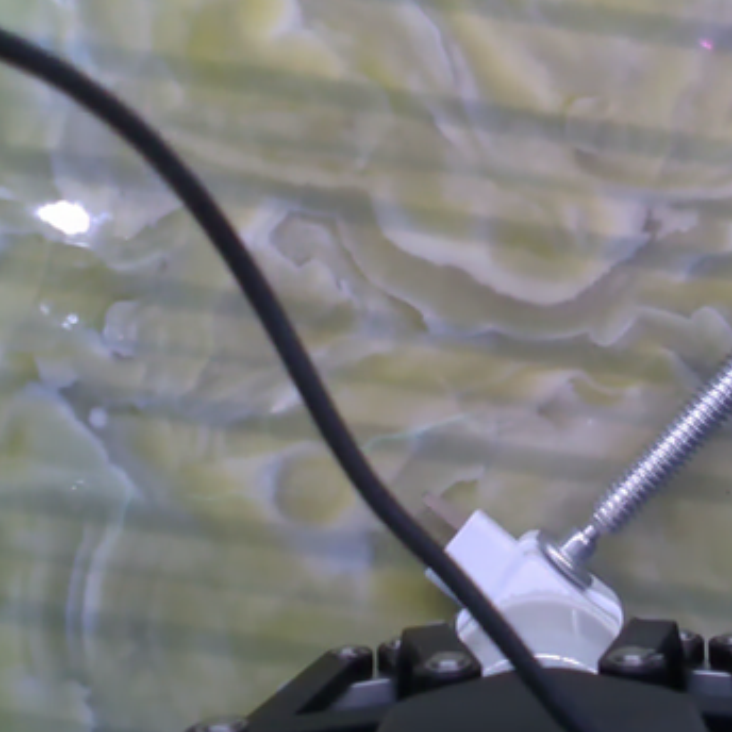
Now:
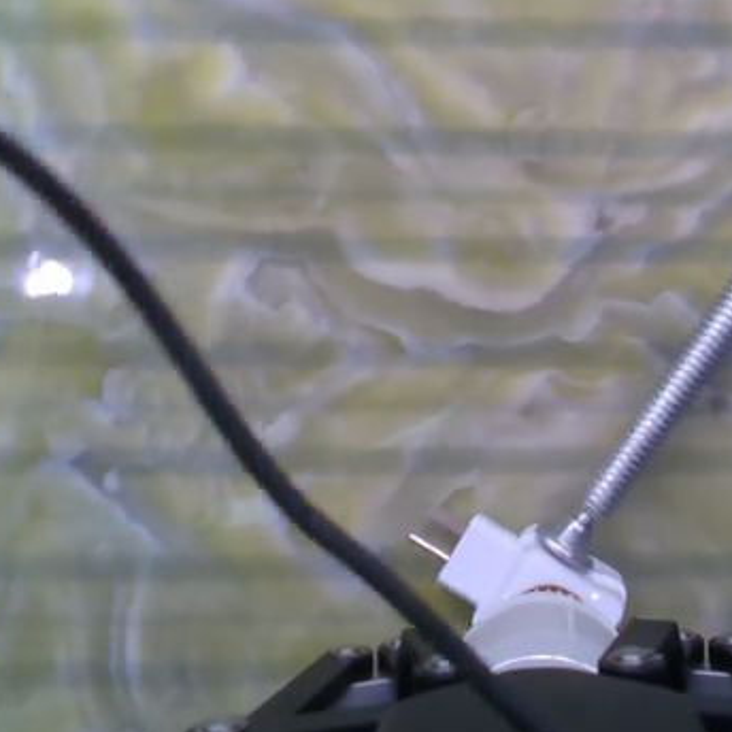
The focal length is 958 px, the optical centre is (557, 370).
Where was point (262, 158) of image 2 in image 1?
[308, 107]
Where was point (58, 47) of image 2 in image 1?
out of view
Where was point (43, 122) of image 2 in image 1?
[84, 39]
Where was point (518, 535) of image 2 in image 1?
[517, 539]
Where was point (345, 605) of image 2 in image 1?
[325, 585]
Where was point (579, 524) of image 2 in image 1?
[584, 537]
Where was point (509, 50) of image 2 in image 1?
[580, 33]
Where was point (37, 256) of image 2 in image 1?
[58, 177]
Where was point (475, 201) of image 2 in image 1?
[521, 183]
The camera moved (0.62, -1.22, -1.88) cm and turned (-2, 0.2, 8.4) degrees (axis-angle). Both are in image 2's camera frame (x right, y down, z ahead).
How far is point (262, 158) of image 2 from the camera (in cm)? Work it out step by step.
Match in image 1: (308, 107)
Lens distortion: small
Corrected for the turn = (308, 107) rotated by (2, -0.2, -8.4) degrees = (263, 111)
Shift in y = 111 − 158 = -47 px
Pixels from centre = 111 − 370 = -259 px
Depth = (focal length × move down − pixels from centre × move ahead) ÷ shift = (958 × (-1.22) − (-259) × (-1.88)) ÷ (-47) = (-1168.76 − 486.92) ÷ (-47) = -1655.68 ÷ (-47) = 35.2 cm
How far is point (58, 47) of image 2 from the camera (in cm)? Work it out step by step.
Match in image 1: out of view, so can't triangulate
Depth ≈ 35.5 cm
